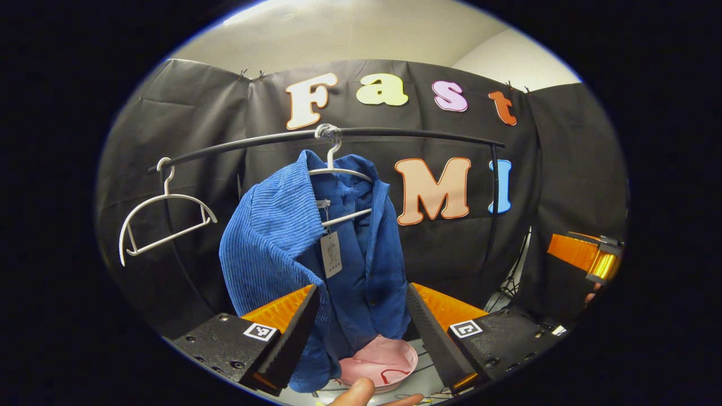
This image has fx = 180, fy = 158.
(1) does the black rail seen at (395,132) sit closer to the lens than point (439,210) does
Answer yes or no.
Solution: Yes.
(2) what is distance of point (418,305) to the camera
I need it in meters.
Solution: 0.103
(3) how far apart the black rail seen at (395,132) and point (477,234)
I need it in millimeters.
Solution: 681
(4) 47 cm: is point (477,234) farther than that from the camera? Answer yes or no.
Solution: Yes.
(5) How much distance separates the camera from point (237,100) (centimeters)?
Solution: 61.2
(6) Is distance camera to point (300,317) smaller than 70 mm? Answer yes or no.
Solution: No.
